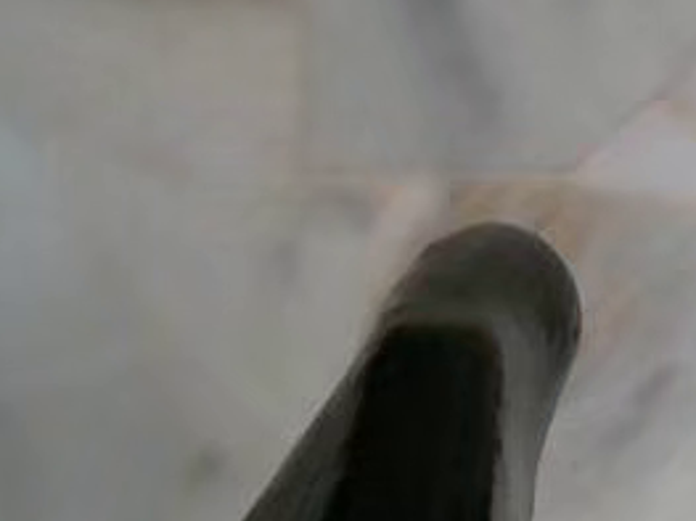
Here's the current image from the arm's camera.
### what is distance of pixel <300, 316> to the camera
A: 125.3 cm
B: 68.4 cm
C: 229.5 cm
B

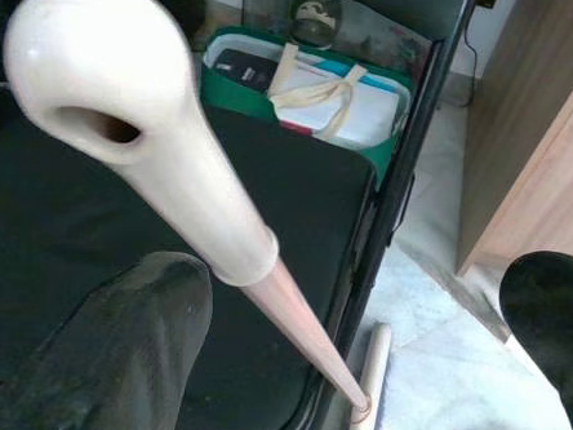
### what is distance of pixel <160, 22> to the camera
A: 5.5 cm
B: 3.5 cm
C: 8.8 cm
D: 2.2 cm
C

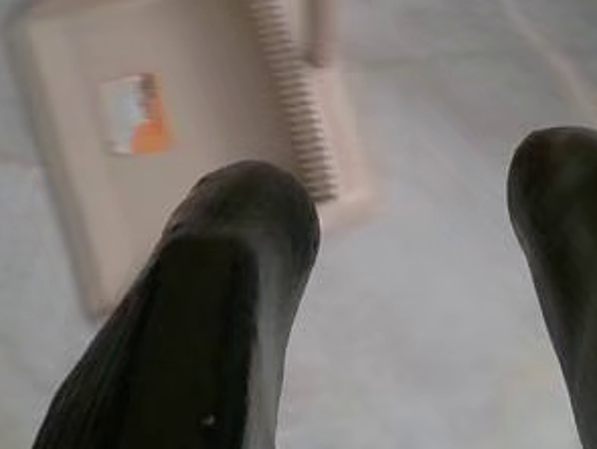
### what is distance of pixel <63, 92> to the camera
A: 65.1 cm
B: 138.3 cm
A

